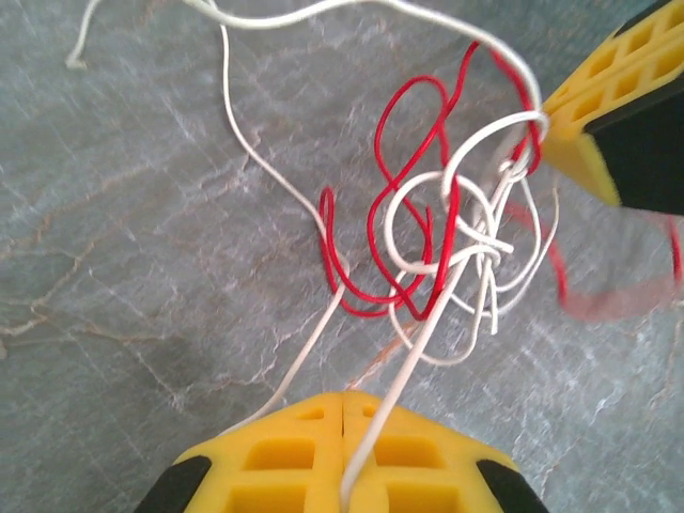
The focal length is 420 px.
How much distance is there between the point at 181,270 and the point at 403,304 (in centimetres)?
8.3

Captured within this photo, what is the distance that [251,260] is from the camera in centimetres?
14.9

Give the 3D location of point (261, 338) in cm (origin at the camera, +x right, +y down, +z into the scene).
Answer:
(-2.6, 2.8, 14.4)

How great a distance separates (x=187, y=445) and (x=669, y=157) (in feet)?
0.532

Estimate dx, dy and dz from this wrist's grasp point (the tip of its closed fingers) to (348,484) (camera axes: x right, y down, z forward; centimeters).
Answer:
(0.1, -0.3, -3.5)

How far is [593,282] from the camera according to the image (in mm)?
201

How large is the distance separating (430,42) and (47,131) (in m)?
0.169

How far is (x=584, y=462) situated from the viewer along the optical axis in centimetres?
17.4

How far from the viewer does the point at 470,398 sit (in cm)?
16.4

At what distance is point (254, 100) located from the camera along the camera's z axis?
0.165 m

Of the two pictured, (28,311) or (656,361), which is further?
(656,361)

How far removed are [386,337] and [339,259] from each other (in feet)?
0.113

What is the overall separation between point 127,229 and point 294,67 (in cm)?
9.4

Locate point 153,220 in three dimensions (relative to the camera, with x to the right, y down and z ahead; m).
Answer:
(-0.062, -0.012, 0.142)

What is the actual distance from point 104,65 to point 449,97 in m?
0.146

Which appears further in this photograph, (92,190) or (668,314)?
(668,314)

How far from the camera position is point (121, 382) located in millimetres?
127

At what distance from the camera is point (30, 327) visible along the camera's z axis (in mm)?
123

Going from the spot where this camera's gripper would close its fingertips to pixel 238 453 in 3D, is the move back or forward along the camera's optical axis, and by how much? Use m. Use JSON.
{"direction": "back", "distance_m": 0.027}

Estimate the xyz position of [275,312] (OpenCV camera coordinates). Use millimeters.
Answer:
(-22, 19, 147)

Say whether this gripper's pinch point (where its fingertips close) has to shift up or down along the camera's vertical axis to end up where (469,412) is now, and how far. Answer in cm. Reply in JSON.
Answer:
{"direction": "down", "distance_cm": 2.5}

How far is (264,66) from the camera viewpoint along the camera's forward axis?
171 millimetres

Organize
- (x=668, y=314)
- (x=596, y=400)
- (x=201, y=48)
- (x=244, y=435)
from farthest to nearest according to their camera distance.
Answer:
(x=668, y=314)
(x=596, y=400)
(x=201, y=48)
(x=244, y=435)

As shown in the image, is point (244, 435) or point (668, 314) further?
point (668, 314)

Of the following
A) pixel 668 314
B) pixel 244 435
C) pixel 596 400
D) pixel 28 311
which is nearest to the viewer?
pixel 244 435

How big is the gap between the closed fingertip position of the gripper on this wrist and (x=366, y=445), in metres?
0.028

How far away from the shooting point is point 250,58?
0.170 m
